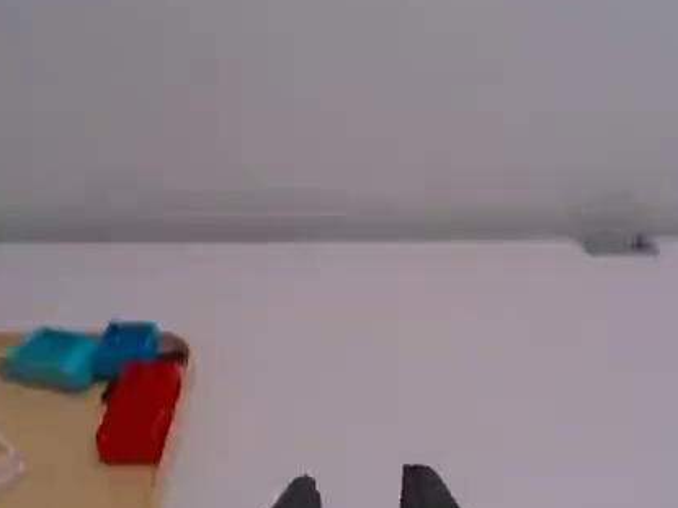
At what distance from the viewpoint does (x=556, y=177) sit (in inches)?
22.94

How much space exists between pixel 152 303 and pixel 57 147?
0.579ft

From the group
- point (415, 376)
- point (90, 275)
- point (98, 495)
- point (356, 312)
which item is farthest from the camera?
point (90, 275)

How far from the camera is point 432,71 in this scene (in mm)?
535

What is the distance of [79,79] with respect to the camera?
53.4 cm

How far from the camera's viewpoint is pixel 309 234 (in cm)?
60.7

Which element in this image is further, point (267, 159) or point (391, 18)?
point (267, 159)

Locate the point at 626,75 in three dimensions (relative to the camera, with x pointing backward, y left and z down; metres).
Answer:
(-0.539, -0.246, -0.152)

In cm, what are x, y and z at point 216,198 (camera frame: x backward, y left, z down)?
(-58.7, 11.1, -5.0)

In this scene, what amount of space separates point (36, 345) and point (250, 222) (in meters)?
0.235

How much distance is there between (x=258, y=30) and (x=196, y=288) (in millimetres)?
212

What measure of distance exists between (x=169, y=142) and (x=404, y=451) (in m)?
0.344

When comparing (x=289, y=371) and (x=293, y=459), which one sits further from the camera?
(x=289, y=371)

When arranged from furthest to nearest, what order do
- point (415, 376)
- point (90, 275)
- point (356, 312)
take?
1. point (90, 275)
2. point (356, 312)
3. point (415, 376)

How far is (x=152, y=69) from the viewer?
0.531 m

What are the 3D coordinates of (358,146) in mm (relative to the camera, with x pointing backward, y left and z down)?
(-565, -18, -95)

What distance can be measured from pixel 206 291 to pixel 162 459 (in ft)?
0.601

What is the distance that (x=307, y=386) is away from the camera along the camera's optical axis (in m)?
0.412

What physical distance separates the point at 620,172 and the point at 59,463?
1.675 feet

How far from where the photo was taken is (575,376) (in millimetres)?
416

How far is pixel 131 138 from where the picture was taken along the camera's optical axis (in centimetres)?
55.9

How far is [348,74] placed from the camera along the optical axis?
0.535 metres
